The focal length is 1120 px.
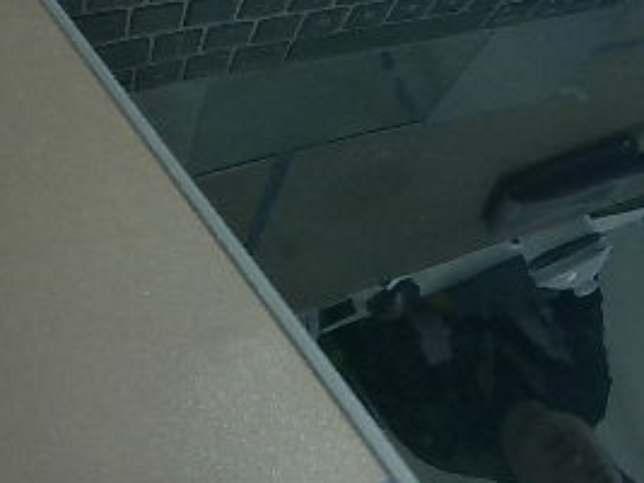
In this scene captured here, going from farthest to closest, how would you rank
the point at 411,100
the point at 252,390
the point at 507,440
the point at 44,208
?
1. the point at 252,390
2. the point at 44,208
3. the point at 411,100
4. the point at 507,440

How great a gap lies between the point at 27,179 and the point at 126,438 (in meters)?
0.08

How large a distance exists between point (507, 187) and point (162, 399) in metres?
0.16

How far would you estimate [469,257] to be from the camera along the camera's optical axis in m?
0.18

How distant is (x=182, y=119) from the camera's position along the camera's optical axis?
197 mm

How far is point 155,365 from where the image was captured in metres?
0.31

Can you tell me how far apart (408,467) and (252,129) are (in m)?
0.07

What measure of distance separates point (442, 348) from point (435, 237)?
0.02 metres

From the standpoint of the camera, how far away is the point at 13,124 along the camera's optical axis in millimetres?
278

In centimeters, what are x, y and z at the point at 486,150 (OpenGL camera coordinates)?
(2.9, 1.6, -19.7)

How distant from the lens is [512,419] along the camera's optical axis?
15.4 centimetres

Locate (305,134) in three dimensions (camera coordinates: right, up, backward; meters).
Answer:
(-0.003, 0.019, -0.197)

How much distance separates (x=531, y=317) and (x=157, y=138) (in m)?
0.07

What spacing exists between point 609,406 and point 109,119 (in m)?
0.17

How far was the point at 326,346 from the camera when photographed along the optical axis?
0.16 metres

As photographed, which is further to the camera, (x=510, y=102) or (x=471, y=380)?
(x=510, y=102)

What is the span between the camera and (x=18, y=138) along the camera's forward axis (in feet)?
0.92

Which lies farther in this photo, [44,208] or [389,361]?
[44,208]

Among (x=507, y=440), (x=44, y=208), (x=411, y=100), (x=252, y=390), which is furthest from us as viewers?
(x=252, y=390)

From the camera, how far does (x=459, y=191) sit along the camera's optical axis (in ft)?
0.61

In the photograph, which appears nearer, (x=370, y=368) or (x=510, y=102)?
(x=370, y=368)

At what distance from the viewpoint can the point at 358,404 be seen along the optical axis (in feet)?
0.51

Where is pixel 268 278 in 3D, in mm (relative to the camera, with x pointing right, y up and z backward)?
(-8, -5, -170)
